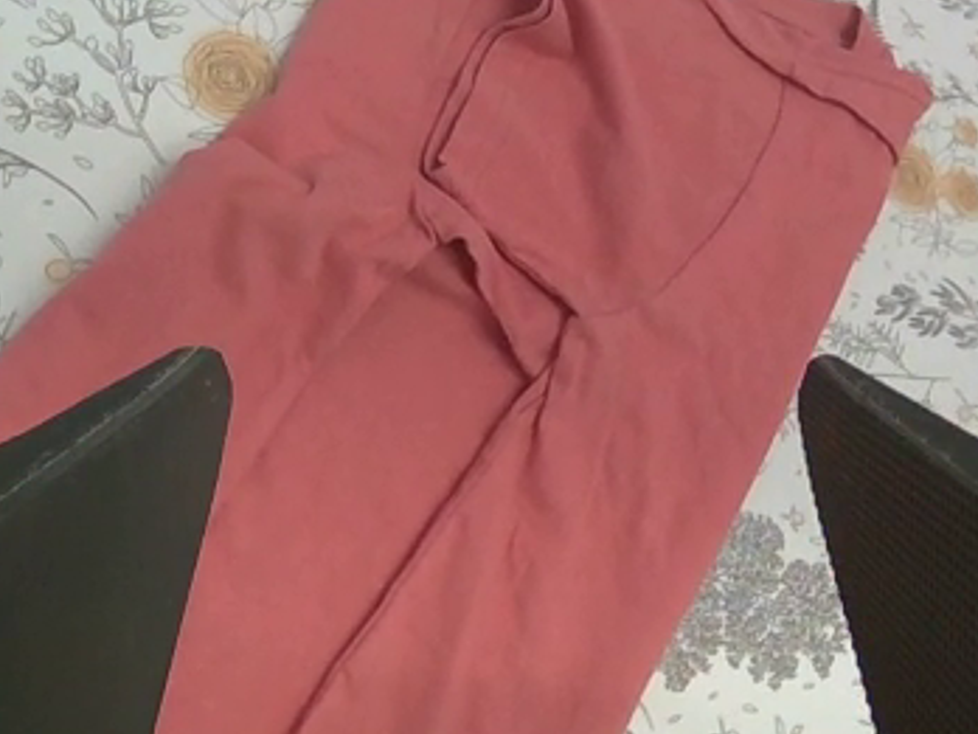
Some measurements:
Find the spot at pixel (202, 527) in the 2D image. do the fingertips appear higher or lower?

higher

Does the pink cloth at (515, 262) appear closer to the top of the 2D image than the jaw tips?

yes

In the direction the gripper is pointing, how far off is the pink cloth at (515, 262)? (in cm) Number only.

20.8

